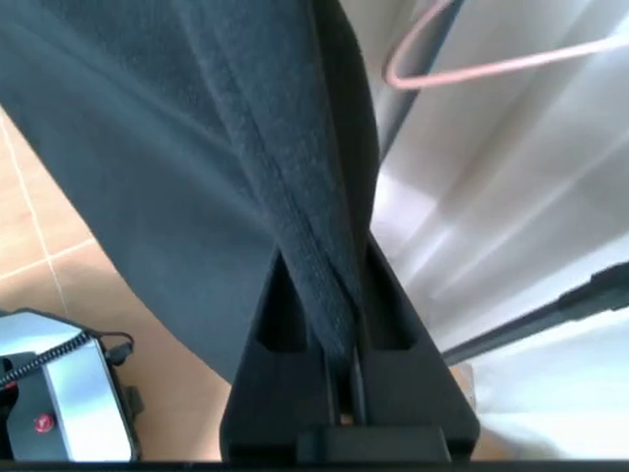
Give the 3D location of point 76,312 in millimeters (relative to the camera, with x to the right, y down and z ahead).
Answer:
(-599, 194, 1026)

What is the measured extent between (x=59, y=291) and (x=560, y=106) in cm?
112.8

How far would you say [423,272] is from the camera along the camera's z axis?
105.9 cm

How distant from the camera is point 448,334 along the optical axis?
1088 mm

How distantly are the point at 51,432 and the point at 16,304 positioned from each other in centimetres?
45.0

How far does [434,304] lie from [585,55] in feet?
2.350

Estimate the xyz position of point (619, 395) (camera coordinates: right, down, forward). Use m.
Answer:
(0.513, 0.269, 0.729)

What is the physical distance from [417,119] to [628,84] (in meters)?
0.365

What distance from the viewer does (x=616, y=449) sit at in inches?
31.53

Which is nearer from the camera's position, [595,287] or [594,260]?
[595,287]

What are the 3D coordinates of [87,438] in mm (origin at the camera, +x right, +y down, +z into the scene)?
(-394, 352, 703)

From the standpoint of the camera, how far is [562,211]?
646 mm

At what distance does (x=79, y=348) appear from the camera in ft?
2.482

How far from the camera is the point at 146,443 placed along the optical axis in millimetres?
934

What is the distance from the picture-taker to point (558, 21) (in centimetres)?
51.4

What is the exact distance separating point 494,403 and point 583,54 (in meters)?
0.816

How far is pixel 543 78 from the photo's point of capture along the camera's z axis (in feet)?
1.854

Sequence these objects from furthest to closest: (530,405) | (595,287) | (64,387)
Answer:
(530,405) → (64,387) → (595,287)

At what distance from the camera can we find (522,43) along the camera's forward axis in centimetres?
56.5

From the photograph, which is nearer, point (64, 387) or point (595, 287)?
point (595, 287)

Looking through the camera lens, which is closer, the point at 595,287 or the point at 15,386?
the point at 595,287

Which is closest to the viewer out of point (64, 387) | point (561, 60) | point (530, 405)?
point (561, 60)

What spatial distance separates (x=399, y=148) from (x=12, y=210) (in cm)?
103.6
